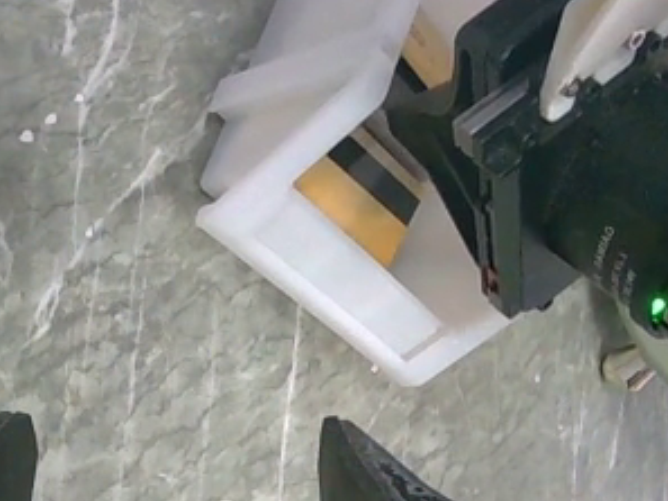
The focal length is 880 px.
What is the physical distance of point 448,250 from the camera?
1.132 ft

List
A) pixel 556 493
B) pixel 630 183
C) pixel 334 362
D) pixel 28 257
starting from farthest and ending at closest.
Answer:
1. pixel 556 493
2. pixel 334 362
3. pixel 28 257
4. pixel 630 183

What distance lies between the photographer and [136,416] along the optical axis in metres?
0.281

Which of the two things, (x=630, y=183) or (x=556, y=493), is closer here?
(x=630, y=183)

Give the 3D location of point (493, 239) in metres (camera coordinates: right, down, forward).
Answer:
(0.045, -0.003, 0.260)

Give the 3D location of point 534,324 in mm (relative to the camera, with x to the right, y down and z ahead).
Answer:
(103, 40, 477)

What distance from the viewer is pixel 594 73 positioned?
0.230 metres

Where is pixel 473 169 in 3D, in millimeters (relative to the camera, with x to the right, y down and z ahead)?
(43, -25, 289)

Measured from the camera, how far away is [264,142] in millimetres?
280

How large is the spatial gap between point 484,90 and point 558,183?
0.103 feet

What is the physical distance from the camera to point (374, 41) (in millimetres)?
273

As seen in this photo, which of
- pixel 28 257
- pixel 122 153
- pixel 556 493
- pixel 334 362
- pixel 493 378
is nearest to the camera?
pixel 28 257

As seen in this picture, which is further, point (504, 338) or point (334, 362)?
point (504, 338)

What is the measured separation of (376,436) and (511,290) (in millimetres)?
126

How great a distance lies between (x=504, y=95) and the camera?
22.8 centimetres

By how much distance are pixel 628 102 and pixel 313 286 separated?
10.4cm

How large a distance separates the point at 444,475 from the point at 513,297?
15.9 centimetres

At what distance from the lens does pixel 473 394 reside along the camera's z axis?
16.93 inches

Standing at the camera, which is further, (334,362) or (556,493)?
(556,493)

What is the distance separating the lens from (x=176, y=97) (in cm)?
30.8

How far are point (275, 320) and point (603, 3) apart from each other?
0.168 meters

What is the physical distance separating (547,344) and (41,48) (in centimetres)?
31.8

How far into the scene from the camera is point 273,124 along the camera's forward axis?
0.930ft
